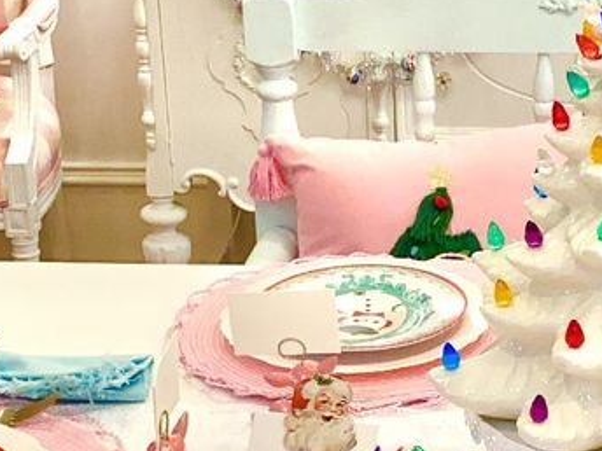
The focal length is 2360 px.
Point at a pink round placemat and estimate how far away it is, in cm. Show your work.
Pixel: (270, 380)
Endpoints: (174, 329), (441, 397)
Size in the image = √((441 − 174)² + (397 − 329)²) = 276 px
Real size ≈ 26.2 cm
Distance from the camera = focal length × real size / size in the image = 2360 × 26.2 / 276 = 224.0 cm
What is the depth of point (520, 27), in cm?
270.2
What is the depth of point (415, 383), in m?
2.207
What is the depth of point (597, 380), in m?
1.846
